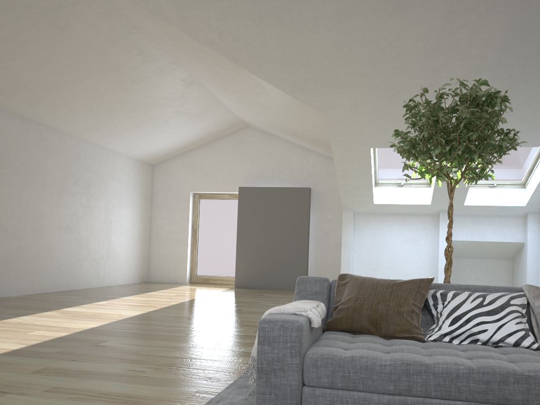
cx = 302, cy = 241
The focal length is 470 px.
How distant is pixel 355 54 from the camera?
5.51 m

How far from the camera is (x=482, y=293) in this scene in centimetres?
250

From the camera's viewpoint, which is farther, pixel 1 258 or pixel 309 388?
pixel 1 258

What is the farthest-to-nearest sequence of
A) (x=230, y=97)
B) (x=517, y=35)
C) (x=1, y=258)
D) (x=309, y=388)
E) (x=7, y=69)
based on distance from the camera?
(x=230, y=97) > (x=1, y=258) > (x=7, y=69) > (x=517, y=35) > (x=309, y=388)

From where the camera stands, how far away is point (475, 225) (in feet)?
29.3

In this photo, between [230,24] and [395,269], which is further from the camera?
[395,269]

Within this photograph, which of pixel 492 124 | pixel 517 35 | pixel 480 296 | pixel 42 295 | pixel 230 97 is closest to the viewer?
pixel 480 296

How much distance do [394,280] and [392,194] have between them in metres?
6.45

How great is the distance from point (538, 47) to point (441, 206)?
3899 millimetres

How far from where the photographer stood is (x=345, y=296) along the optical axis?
2637mm

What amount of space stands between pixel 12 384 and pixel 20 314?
10.2 ft

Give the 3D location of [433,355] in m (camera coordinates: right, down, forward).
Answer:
(0.58, 0.51, 2.07)

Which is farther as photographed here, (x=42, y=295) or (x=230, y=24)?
(x=42, y=295)

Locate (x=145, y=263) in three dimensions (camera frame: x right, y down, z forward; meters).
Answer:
(-3.68, 0.52, 10.96)

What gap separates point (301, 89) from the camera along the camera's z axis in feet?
20.3

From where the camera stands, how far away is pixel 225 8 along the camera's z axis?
16.7 feet

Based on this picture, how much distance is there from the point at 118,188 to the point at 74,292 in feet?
8.61

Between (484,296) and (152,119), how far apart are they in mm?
7828

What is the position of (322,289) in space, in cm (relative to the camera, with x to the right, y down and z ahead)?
(12, 29, 280)

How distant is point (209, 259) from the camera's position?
11.0m

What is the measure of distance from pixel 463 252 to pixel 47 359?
798 centimetres

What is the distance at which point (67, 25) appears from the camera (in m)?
5.63

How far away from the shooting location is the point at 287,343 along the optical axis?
202cm
